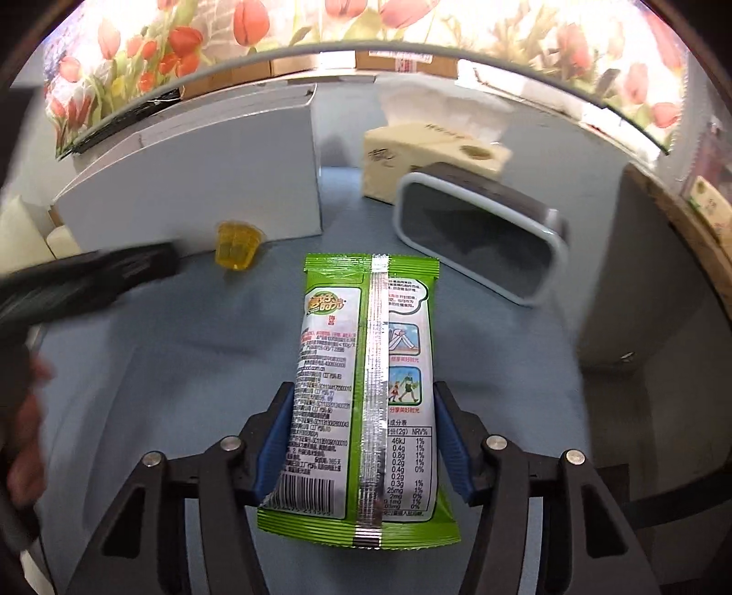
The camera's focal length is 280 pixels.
(1) Checking: how far is the white-rimmed container at (x=480, y=243) from my camera right now, in inches?
Solution: Roughly 7 in from the viewpoint.
(2) If I'm looking through this camera, how far away is the green snack packet at (x=366, y=388), in inches?
Solution: Maybe 4 in.
(3) What's the as-the-crow-flies distance from point (x=315, y=351) to the green snack packet at (x=366, y=388), in inches?
Solution: 1 in
(4) What's the depth of point (x=315, y=351) in this frame, in inches?
Solution: Looks like 5 in.
(5) depth from camera for the tissue box at (x=426, y=154)
Measure in inches.
Solution: The camera is 8 in from the tissue box at (x=426, y=154).
(6) What's the depth to point (x=597, y=315), in inches?
Solution: It's 22 in away.
(7) the camera and point (x=292, y=162) more than 10 in apart?
Solution: no
